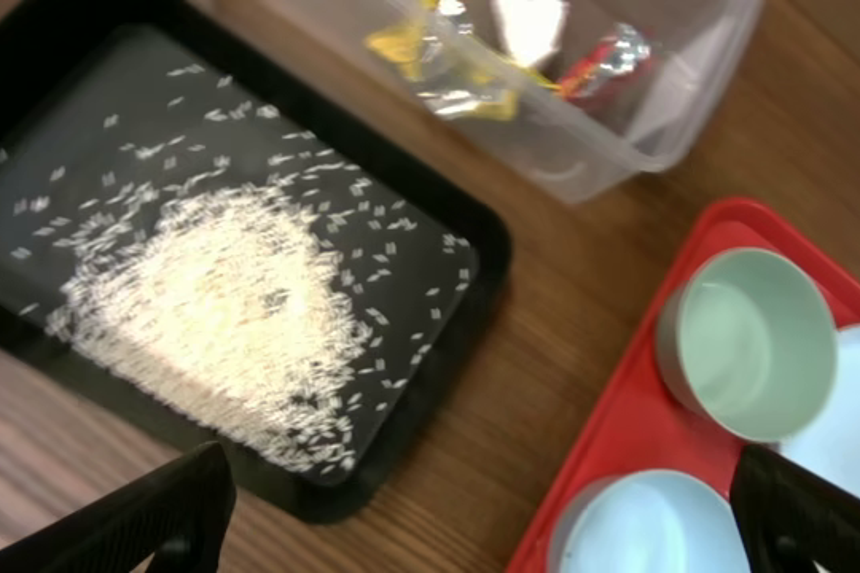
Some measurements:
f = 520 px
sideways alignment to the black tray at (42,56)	Left by 227 mm
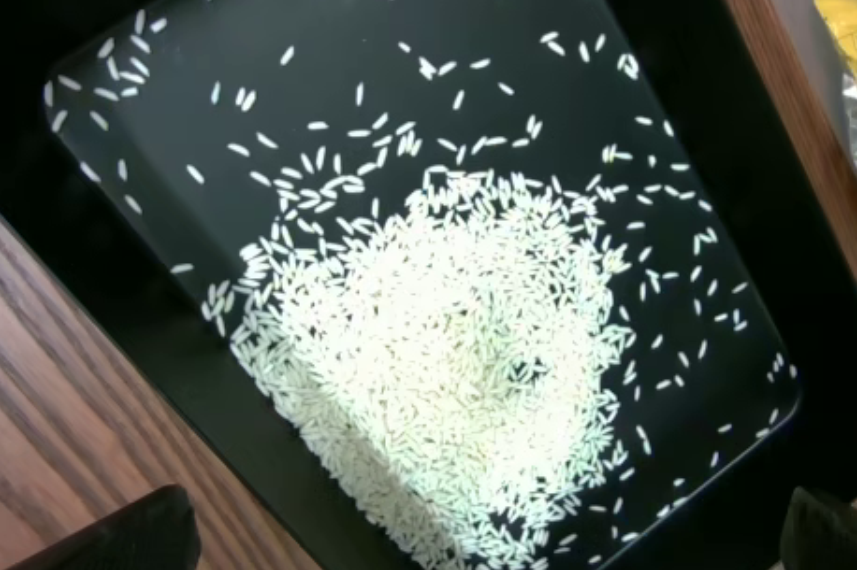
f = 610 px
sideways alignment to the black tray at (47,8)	Left by 112 mm
